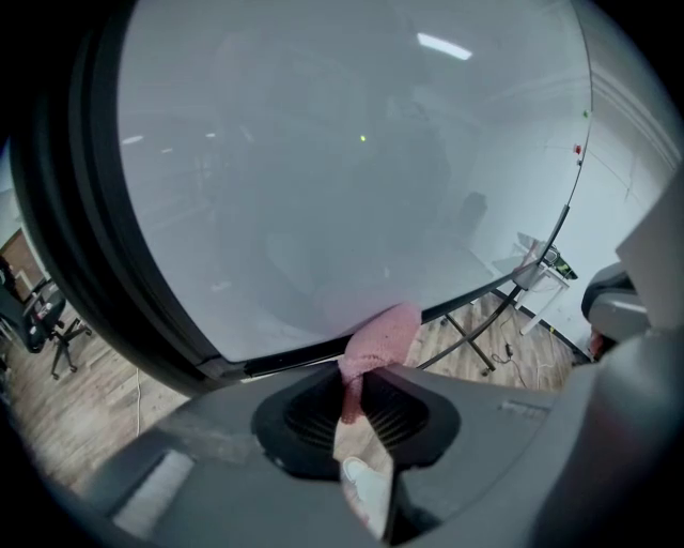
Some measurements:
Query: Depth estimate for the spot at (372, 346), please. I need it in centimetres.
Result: 9.9
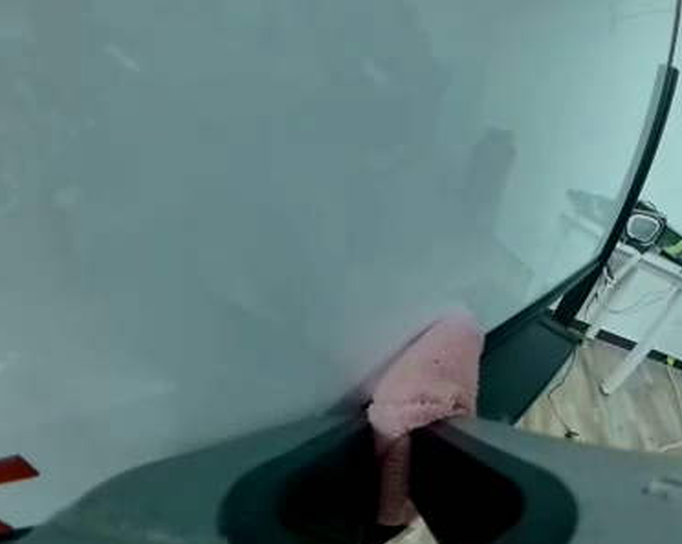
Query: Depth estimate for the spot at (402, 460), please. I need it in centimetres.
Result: 8.9
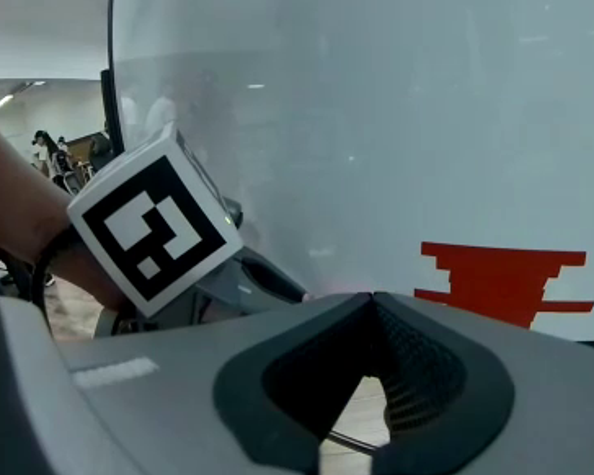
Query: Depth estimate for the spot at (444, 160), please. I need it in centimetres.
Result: 11.8
